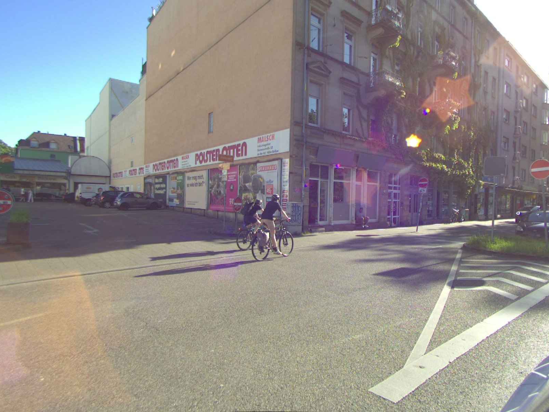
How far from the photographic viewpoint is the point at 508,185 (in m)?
35.8

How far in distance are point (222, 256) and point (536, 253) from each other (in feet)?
30.6

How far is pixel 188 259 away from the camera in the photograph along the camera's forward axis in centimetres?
922

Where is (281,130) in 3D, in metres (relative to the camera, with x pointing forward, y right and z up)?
(15.93, 0.33, 3.37)

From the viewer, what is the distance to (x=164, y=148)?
1175 inches

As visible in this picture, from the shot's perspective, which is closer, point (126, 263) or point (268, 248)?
point (126, 263)

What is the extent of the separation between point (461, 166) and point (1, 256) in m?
30.0

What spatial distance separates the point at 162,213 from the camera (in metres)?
23.5

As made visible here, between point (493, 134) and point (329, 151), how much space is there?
25765mm

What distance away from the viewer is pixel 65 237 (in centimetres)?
1200

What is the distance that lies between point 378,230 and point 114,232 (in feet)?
41.8

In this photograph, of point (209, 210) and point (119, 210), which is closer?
point (209, 210)

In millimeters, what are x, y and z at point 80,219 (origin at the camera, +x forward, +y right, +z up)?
(18603, -10701, -696)

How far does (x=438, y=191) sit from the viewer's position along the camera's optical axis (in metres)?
26.0

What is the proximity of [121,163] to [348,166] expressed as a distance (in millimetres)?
35822

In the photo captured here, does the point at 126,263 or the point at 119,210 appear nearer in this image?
the point at 126,263

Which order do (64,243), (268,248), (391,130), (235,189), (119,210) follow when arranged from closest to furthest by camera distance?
(268,248)
(64,243)
(235,189)
(391,130)
(119,210)

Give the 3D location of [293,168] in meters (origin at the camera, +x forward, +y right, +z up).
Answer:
(15.54, 0.87, 1.64)

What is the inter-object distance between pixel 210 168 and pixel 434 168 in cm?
1590

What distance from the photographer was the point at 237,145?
19281 millimetres

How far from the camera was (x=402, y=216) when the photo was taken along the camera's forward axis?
2288cm

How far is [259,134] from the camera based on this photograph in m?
17.4

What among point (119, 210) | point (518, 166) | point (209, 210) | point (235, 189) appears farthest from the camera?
point (518, 166)
